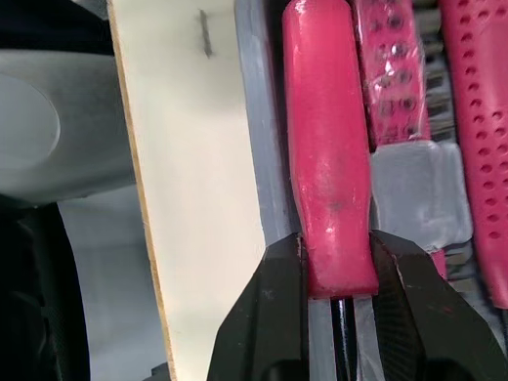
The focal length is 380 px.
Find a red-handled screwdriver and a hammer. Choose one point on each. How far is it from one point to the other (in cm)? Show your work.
Red-handled screwdriver: pixel (325, 174), depth ≈ 9.4 cm
Hammer: pixel (495, 153), depth ≈ 10.7 cm
Gap in the image plane ≈ 4.9 cm
Depth gap = 10.7 − 9.4 = 1.3 cm
Total distance = √(gap in the image plane² + depth gap²) = √(4.9² + 1.3²) = 5.1 cm
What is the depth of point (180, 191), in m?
0.139
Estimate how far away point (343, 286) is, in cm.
9.0
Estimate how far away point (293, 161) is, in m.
0.100
